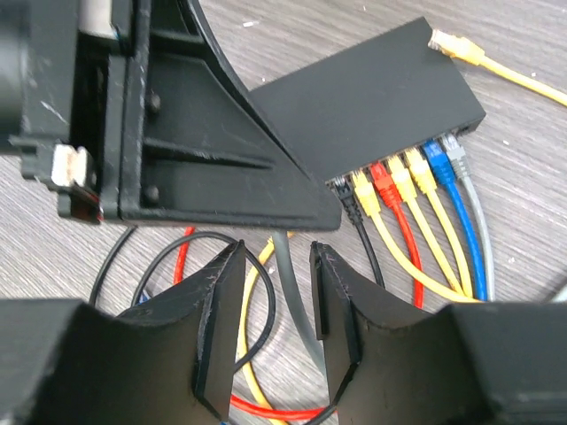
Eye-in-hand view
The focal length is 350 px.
**Question:** Report the depth difference of the spot at pixel column 395, row 117 with respect to the spot at pixel column 159, row 212.
**Answer:** Just about 15.3 cm.

**Question:** Report the depth difference of the spot at pixel column 345, row 26 with respect to the spot at pixel column 41, row 34.
**Answer:** Just about 23.1 cm.

**Question:** Report the depth difference of the spot at pixel column 395, row 172 with respect to the spot at pixel column 131, row 170.
**Answer:** Just about 15.8 cm.

